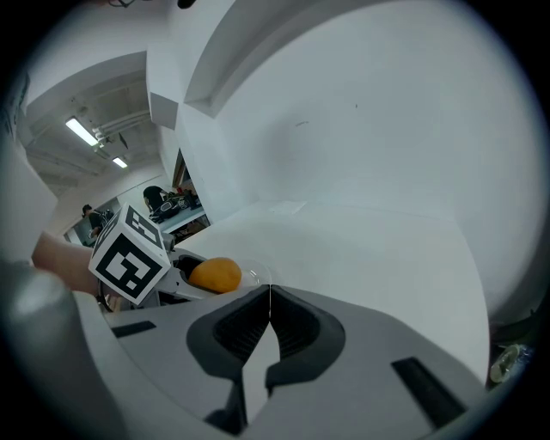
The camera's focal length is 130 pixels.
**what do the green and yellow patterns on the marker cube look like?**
they're black and white, blocky squares

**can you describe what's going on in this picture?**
a gripper with dark, ridged fingers reaches over a plain white surface with white walls around it. on the left, another gripper with a black and white marker cube on it is by a rounded orange item, and a forearm is visible behind it. further back there's a room with ceiling lights and some people or equipment.

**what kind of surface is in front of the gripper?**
a plain white surface with white walls

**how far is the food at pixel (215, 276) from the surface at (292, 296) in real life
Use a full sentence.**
The Euclidean distance from the surface at (292, 296) to the food at pixel (215, 276) measures 14.1 centimetres.

